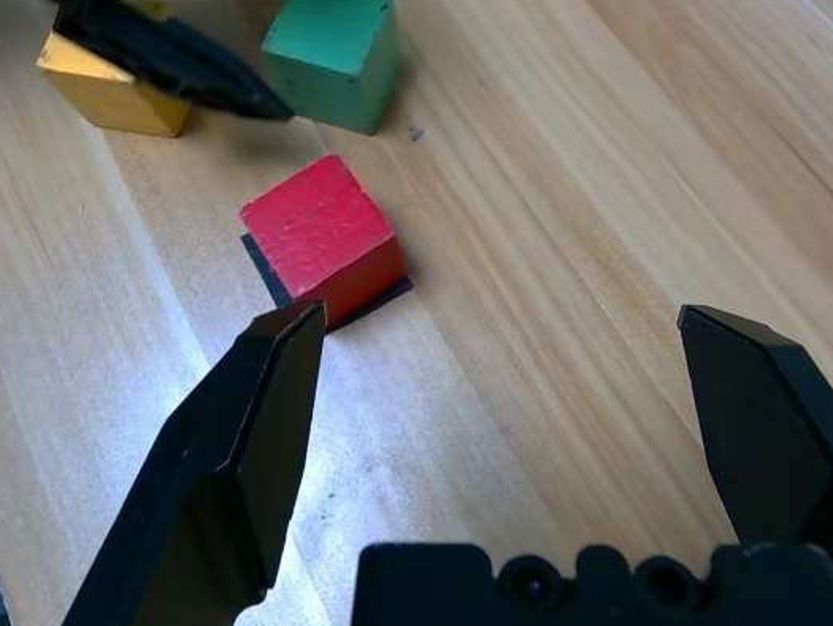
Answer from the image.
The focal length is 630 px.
Which way does the green block at (333,59) slide in the picture if it's pulled toward the yellow block at (107,96), right or left? Answer: left
Rotate this image 180 degrees: would the red block at (326,239) then appear lower than the yellow block at (107,96)? Answer: no
If a scanner read the photo column by column starting from the right, which would it reach first: the yellow block at (107,96) or the green block at (333,59)? Answer: the green block
